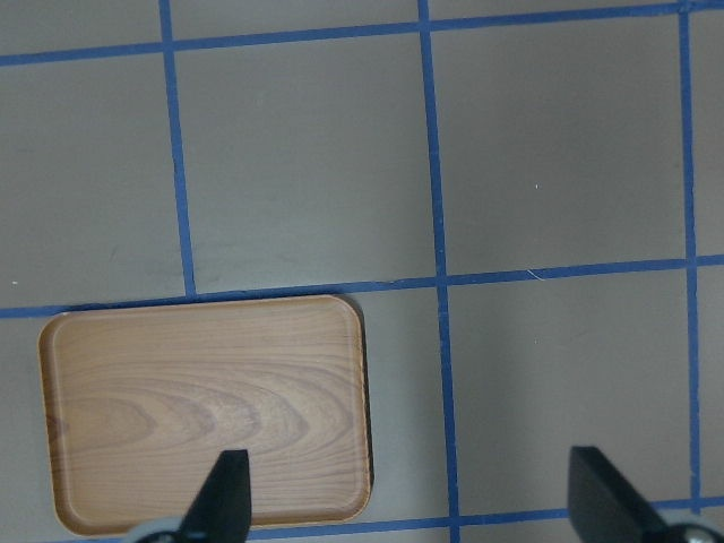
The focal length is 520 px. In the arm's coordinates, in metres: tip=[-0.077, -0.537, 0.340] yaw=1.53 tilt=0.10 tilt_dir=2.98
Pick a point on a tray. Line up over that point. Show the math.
Tray: pixel (154, 389)
Where the gripper would land: (376, 327)
Error right in the picture ≈ -0.218 m
Error up in the picture ≈ -0.057 m
Picture right, in the arm's axes = (cos(yaw), sin(yaw)) = (cos(1.53), sin(1.53)) = (0.041, 0.999)
Picture up, in the arm's axes = (-sin(yaw), cos(yaw)) = (-0.999, 0.041)
Move = error right × picture right + error up × picture up = -0.218 × (0.041, 0.999) + (-0.057) × (-0.999, 0.041) = (0.048, -0.220) m
New position = tip + move = (-0.077, -0.537) + (0.048, -0.220) = (-0.029, -0.757) m
Length of the move = √(0.048² + (-0.220)²) = 0.225 m
Already lined up (within 0.02 m)? 0.225 ≥ 0.02, so no
